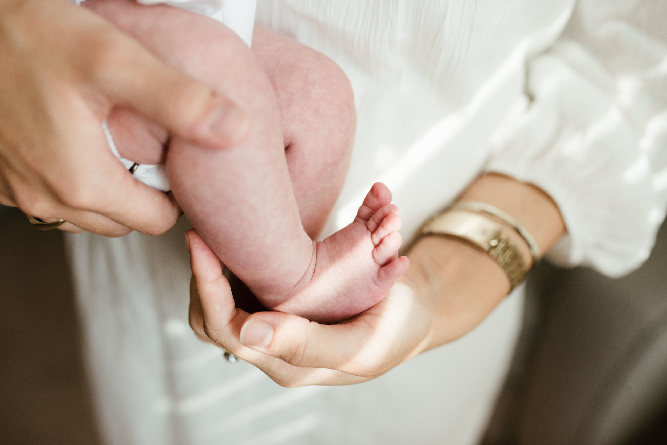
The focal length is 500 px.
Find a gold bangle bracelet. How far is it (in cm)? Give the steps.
Pixel: (481, 239)
Edge pixels: (438, 214), (527, 268)
Apparent size = sqrt((527 - 438)^2 + (268 - 214)^2) = 104 px
Physical size ≈ 5.7 cm
Depth = focal length * physical size / apparent size = 500 * 5.7 / 104 = 27.4 cm
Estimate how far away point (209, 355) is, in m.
0.272
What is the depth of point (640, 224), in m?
0.279
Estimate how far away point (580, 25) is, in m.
0.277
